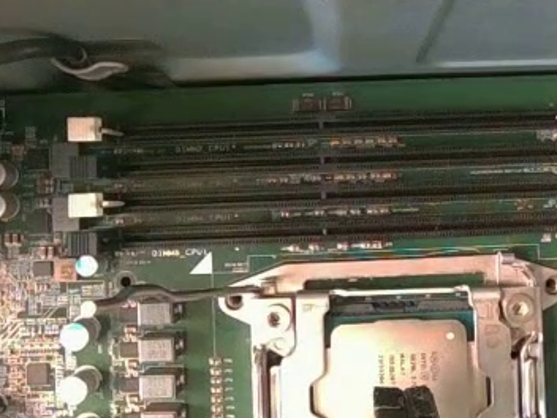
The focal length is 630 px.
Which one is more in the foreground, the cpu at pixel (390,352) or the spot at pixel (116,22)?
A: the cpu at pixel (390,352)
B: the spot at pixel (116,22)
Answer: B
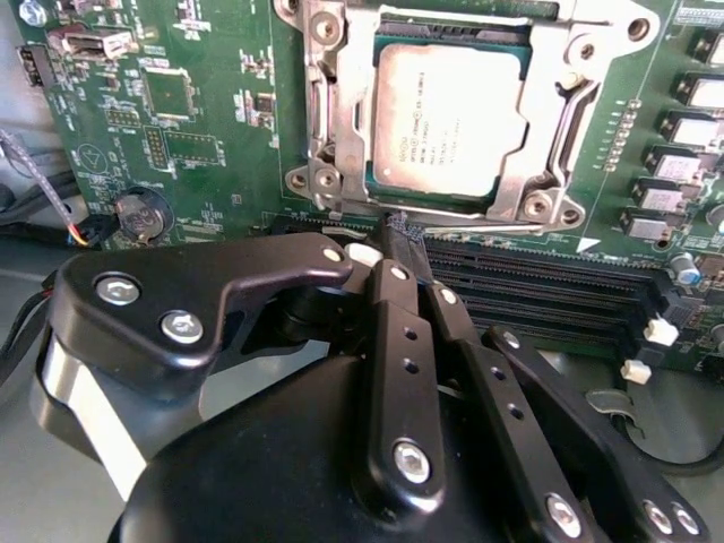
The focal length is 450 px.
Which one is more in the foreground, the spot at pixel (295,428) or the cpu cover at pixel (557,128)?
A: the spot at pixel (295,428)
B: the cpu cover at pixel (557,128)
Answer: A
